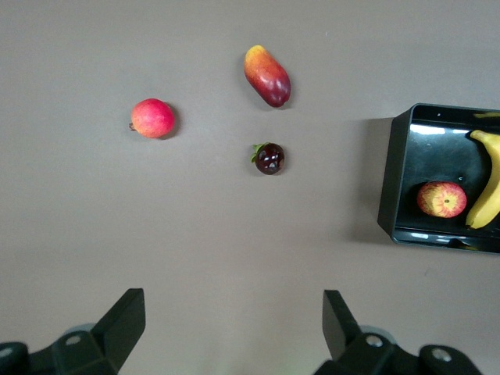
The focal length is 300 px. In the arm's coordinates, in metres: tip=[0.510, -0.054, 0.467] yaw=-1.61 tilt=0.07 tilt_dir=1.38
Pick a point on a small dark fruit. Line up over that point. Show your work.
Small dark fruit: at (268, 156)
Where the gripper would land: (262, 202)
Offset right in the picture: about 0.014 m
Offset up in the picture: about 0.094 m
Picture right, in the arm's axes = (cos(yaw), sin(yaw)) = (cos(-1.61), sin(-1.61)) = (-0.039, -0.999)
Picture up, in the arm's axes = (-sin(yaw), cos(yaw)) = (0.999, -0.039)
Move = offset right * picture right + offset up * picture up = 0.014 * (-0.039, -0.999) + 0.094 * (0.999, -0.039) = (0.093, -0.018) m
Goal = tip + move = (0.510, -0.054) + (0.093, -0.018) = (0.603, -0.072) m
Distance to move = sqrt(0.093^2 + (-0.018)^2) = 0.095 m
Already lined up (within 0.02 m)? 0.095 >= 0.02, so no
